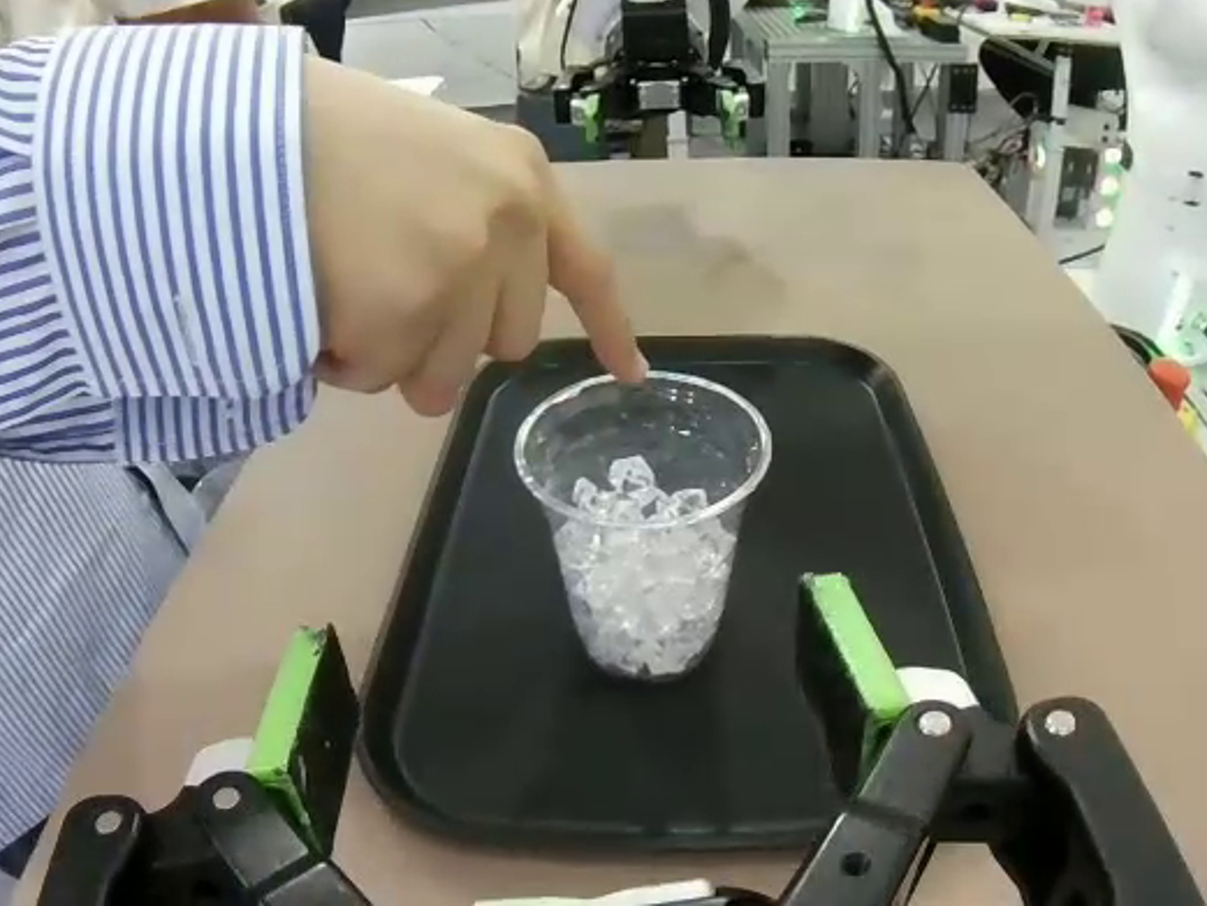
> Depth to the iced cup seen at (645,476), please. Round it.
Approximately 35 centimetres.
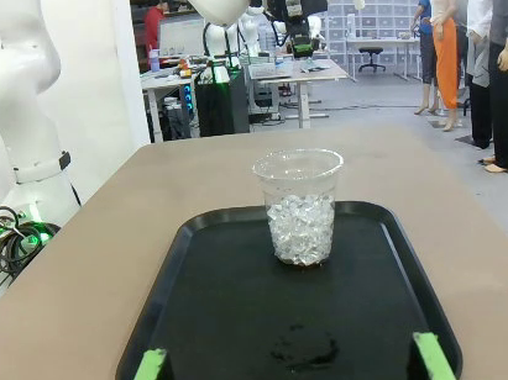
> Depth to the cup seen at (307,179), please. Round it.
Approximately 40 centimetres.
